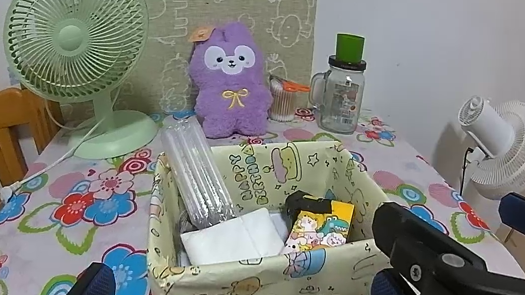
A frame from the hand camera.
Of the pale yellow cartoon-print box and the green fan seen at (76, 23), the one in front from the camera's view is the pale yellow cartoon-print box.
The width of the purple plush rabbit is 11.9 cm.
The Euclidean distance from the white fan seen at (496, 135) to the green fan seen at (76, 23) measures 88.6 cm.
